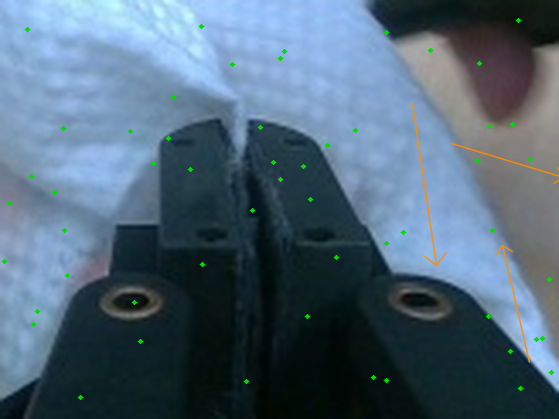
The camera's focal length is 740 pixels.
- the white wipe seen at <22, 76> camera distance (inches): 4.0
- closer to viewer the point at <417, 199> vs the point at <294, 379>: point at <294, 379>
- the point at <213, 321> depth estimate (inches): 3.1
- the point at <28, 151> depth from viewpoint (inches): 4.3
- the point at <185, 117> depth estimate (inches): 4.2
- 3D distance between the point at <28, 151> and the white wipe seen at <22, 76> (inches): 0.5
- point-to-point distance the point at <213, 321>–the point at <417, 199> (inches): 1.5
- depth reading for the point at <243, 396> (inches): 3.2
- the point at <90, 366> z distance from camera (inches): 2.4
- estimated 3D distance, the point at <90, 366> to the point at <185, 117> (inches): 2.1
